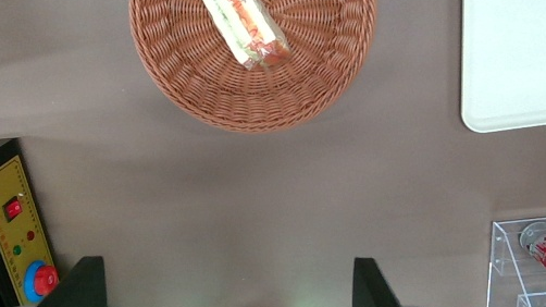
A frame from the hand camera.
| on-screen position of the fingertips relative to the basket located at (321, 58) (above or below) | below |
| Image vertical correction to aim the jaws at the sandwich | up |
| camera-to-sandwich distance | 456 millimeters |
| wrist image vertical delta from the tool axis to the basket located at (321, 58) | up: 78 millimeters |
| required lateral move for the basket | right |
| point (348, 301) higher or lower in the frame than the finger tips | lower |
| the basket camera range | 557 millimeters |
